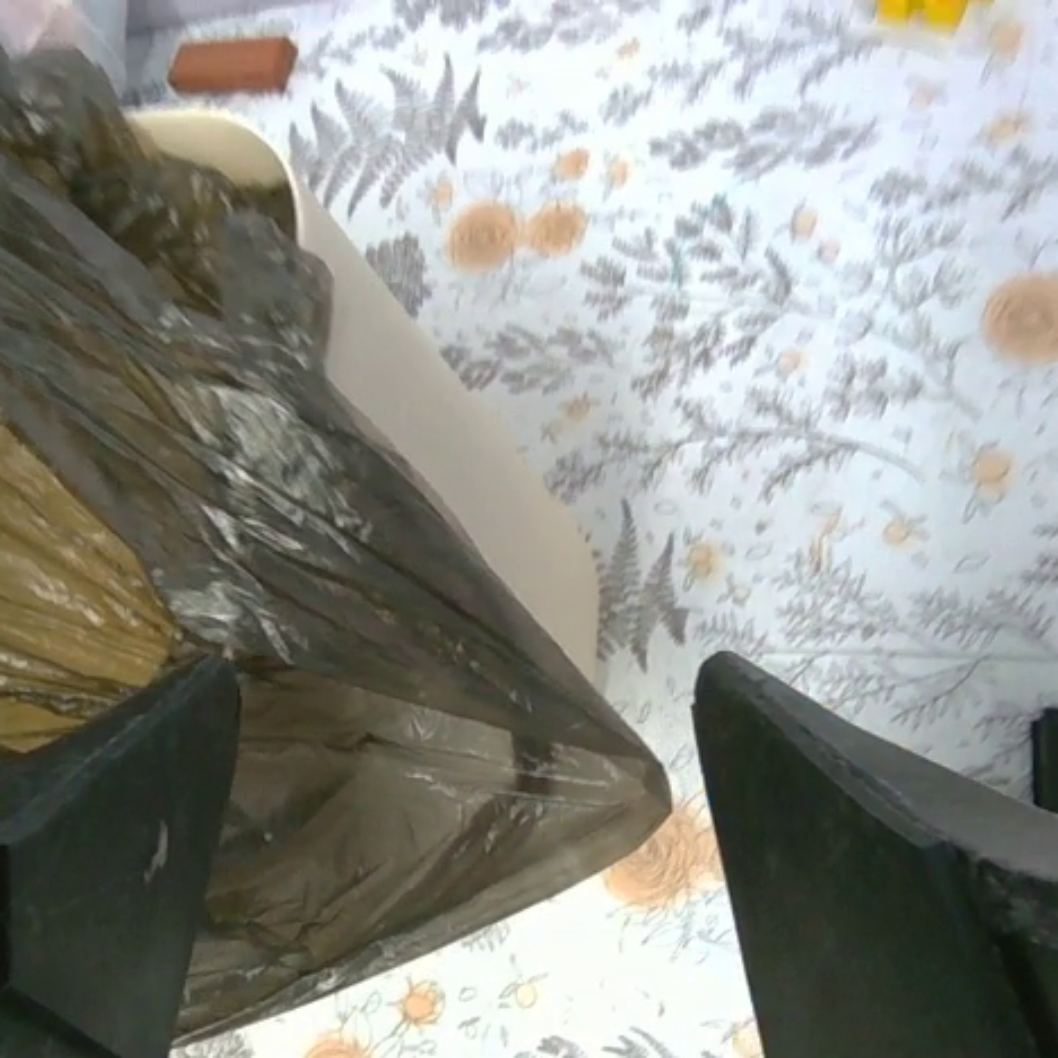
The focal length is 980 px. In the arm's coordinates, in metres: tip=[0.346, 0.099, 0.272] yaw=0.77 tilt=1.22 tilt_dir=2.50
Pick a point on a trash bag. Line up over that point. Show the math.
Trash bag: pixel (5, 475)
Spot straight below the gripper: (569, 716)
Offset right in the picture ≈ -0.197 m
Offset up in the picture ≈ 0.094 m
Picture right, in the arm's axes = (cos(yaw), sin(yaw)) = (cos(0.77), sin(0.77)) = (0.718, 0.696)
Picture up, in the arm's axes = (-sin(yaw), cos(yaw)) = (-0.696, 0.718)
Move = offset right * picture right + offset up * picture up = -0.197 * (0.718, 0.696) + 0.094 * (-0.696, 0.718) = (-0.207, -0.070) m
Target = tip + move = (0.346, 0.099) + (-0.207, -0.070) = (0.139, 0.029) m
Length of the move = sqrt((-0.207)^2 + (-0.070)^2) = 0.219 m
Lined up already (within 0.02 m)? 0.219 >= 0.02, so no
